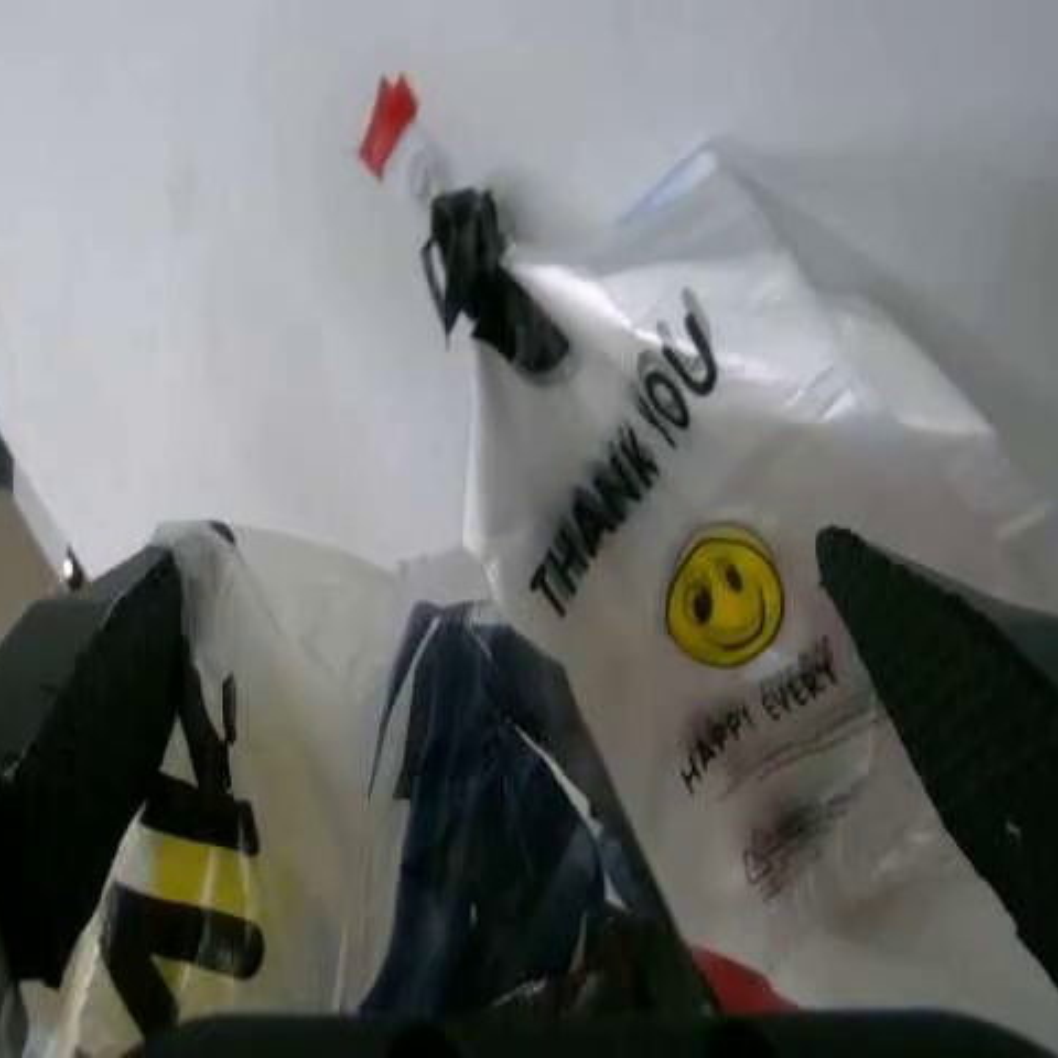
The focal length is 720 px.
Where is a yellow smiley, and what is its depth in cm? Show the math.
Pixel: (726, 589)
Edge pixels: (673, 575), (782, 619)
Span in the image = √((782 − 673)² + (619 − 575)²) = 118 px
True span ≈ 7.3 cm
Distance from the camera = focal length × true span ÷ span in the image = 720 × 7.3 ÷ 118 = 44.5 cm
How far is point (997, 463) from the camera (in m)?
0.29
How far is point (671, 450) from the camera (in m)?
0.41
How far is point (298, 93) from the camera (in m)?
0.54
